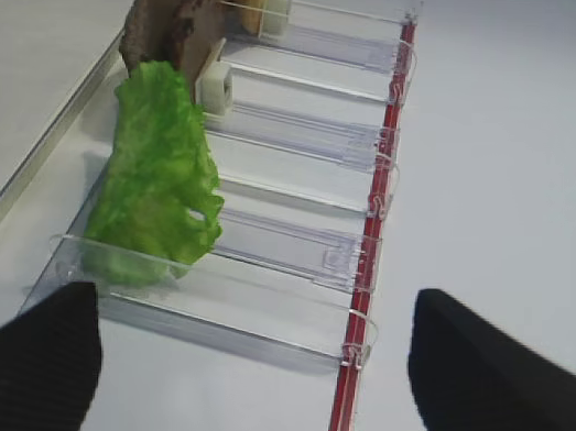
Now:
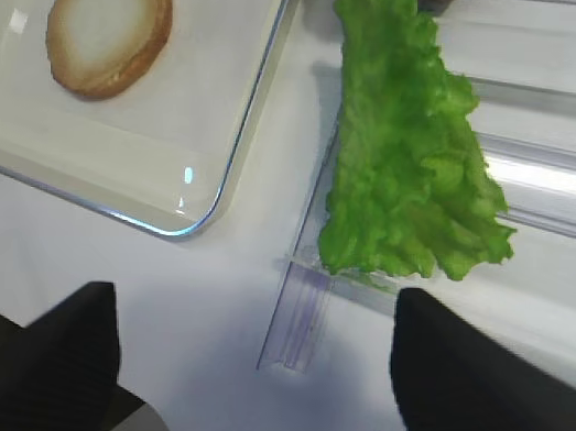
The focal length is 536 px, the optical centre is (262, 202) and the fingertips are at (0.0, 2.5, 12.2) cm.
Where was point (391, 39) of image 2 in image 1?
[156, 93]
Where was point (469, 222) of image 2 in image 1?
[196, 205]
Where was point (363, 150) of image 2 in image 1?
[129, 159]
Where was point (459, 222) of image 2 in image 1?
[190, 207]
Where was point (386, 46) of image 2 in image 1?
[151, 97]
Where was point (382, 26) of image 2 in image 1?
[150, 89]
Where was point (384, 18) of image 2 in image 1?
[152, 85]
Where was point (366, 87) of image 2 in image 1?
[134, 125]
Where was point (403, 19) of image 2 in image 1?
[166, 78]
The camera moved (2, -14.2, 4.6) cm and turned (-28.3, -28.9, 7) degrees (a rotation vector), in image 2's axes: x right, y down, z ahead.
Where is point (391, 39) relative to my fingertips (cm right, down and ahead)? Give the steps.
In image 1: (156, 93)
Lens distortion: small
Without the rotation = (156, 93) rotated by (28.3, 28.9, -7) degrees = (411, -257)
Disparity in y = -257 - 39 = -296 px
Pixels from centre = -257 - 202 = -459 px
Depth = (focal length × move down - pixels from centre × move ahead) / disparity = (536 × (-14.2) - (-459) × 4.6) / (-296) = (-7611.2 - (-2111.4)) / (-296) = -5499.8 / (-296) = 18.6 cm
Right of the camera = (x - centre x) × depth / focal length = (391 - 262) × 18.6 / 536 = 4.5 cm
Down from the camera = (y - centre y) × depth / focal length = (39 - 202) × 18.6 / 536 = -5.7 cm
From the fingertips = (right, down, depth) - fingertips = (4.5, -5.7, 18.6) - (0.0, 2.5, 12.2) = (4.5, -8.2, 6.4) cm
Would the fingertips close on that exact spot? no
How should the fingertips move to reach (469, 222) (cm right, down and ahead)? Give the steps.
In image 1: (196, 205)
Lens distortion: small
Without the rotation = (196, 205) rotated by (28.3, 28.9, -7) degrees = (475, -109)
Disparity in y = -109 - 222 = -331 px
Pixels from centre = -109 - 202 = -311 px
Depth = (focal length × move down - pixels from centre × move ahead) / disparity = (536 × (-14.2) - (-311) × 4.6) / (-331) = (-7611.2 - (-1430.6)) / (-331) = -6180.6 / (-331) = 18.7 cm
Right of the camera = (x - centre x) × depth / focal length = (469 - 262) × 18.7 / 536 = 7.2 cm
Down from the camera = (y - centre y) × depth / focal length = (222 - 202) × 18.7 / 536 = 0.7 cm
From the fingertips = (right, down, depth) - fingertips = (7.2, 0.7, 18.7) - (0.0, 2.5, 12.2) = (7.2, -1.8, 6.5) cm
Would the fingertips close on that exact spot? no
